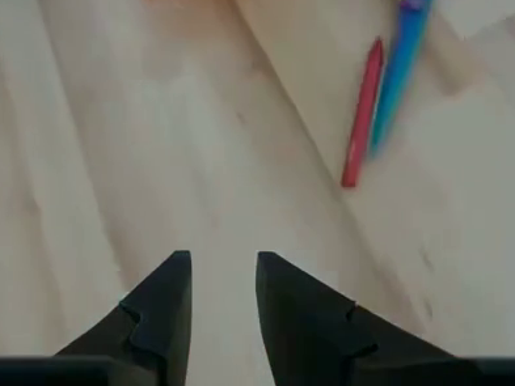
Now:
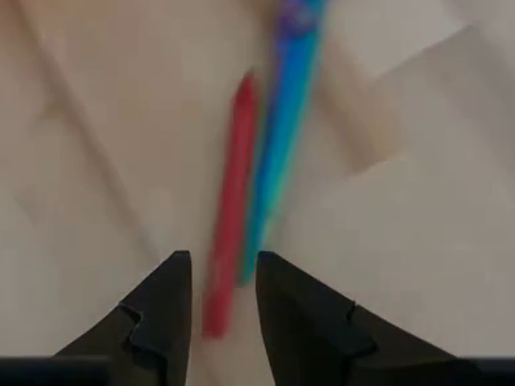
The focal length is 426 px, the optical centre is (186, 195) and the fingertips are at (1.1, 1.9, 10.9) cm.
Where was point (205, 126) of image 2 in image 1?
[348, 70]
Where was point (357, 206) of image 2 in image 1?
[446, 116]
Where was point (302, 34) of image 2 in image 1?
[416, 11]
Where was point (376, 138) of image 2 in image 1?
[463, 75]
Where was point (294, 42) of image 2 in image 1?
[409, 16]
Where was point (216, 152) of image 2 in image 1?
[354, 85]
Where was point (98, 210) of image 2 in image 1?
[283, 121]
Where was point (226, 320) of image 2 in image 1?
[359, 177]
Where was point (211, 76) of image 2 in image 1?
[351, 41]
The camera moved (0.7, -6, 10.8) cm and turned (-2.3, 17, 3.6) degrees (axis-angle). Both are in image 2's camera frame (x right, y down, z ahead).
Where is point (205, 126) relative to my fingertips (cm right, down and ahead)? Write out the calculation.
In image 1: (348, 70)
Lens distortion: small
Without the rotation = (348, 70) rotated by (2.3, -17, -3.6) degrees = (208, 54)
Parallax in y = 54 - 126 = -72 px
Pixels from centre = 54 - 195 = -141 px
Depth = (focal length × move down - pixels from centre × move ahead) / parallax = (426 × (-6) - (-141) × 10.8) / (-72) = (-2556 - (-1522.8)) / (-72) = -1033.2 / (-72) = 14.4 cm
Right of the camera = (x - centre x) × depth / focal length = (205 - 186) × 14.4 / 426 = 0.6 cm
Down from the camera = (y - centre y) × depth / focal length = (126 - 195) × 14.4 / 426 = -2.3 cm
From the fingertips = (right, down, depth) - fingertips = (0.6, -2.3, 14.4) - (1.1, 1.9, 10.9) = (-0.5, -4.2, 3.5) cm
Between the fingers? no
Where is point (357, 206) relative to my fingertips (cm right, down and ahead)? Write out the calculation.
In image 1: (446, 116)
Lens distortion: small
Without the rotation = (446, 116) rotated by (2.3, -17, -3.6) degrees = (292, 98)
Parallax in y = 98 - 206 = -108 px
Pixels from centre = 98 - 195 = -97 px
Depth = (focal length × move down - pixels from centre × move ahead) / parallax = (426 × (-6) - (-97) × 10.8) / (-108) = (-2556 - (-1047.6)) / (-108) = -1508.4 / (-108) = 14.0 cm
Right of the camera = (x - centre x) × depth / focal length = (357 - 186) × 14.0 / 426 = 5.6 cm
Down from the camera = (y - centre y) × depth / focal length = (206 - 195) × 14.0 / 426 = 0.4 cm
From the fingertips = (right, down, depth) - fingertips = (5.6, 0.4, 14.0) - (1.1, 1.9, 10.9) = (4.5, -1.5, 3.1) cm
Between the fingers? no
